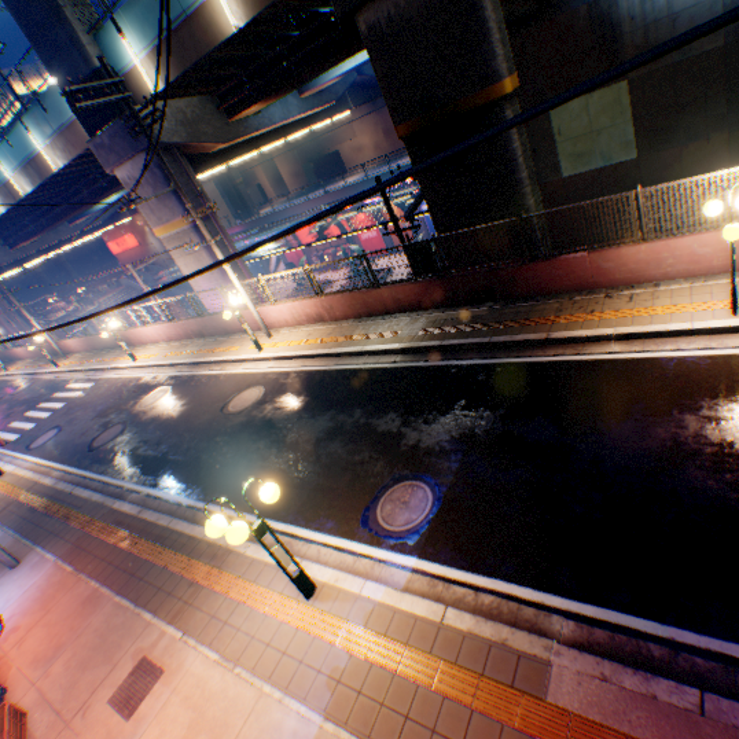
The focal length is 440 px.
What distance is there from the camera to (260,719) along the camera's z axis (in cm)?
589

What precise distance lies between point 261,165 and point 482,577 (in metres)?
73.6

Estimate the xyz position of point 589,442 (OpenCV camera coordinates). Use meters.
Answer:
(3.72, 1.21, 7.29)

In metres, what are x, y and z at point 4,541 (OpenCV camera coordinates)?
(-9.83, 4.61, 12.74)

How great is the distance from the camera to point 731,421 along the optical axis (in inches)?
255

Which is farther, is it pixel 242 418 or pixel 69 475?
pixel 69 475

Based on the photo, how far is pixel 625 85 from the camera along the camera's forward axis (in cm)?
1604

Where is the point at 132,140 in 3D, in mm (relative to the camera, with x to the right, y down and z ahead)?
(-9362, -9136, 17458)

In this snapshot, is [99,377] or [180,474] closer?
[180,474]

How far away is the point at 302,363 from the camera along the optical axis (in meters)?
14.7

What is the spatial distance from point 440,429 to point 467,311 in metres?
4.61

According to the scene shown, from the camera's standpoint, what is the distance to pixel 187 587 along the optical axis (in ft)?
27.4

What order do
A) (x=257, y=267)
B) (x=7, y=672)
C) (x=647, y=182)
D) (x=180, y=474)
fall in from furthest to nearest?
(x=257, y=267), (x=647, y=182), (x=180, y=474), (x=7, y=672)

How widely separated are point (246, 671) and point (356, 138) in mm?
62522

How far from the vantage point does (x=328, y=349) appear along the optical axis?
1427cm

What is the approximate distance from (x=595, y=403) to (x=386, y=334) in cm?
679

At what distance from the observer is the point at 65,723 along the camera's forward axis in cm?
714

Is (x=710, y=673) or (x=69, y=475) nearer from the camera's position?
(x=710, y=673)

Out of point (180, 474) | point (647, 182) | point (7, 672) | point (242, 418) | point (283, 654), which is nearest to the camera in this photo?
point (283, 654)

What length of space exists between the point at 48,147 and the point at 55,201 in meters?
10.4

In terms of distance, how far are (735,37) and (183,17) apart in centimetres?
1856

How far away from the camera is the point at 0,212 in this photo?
2869 cm

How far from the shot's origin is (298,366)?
14.7 metres
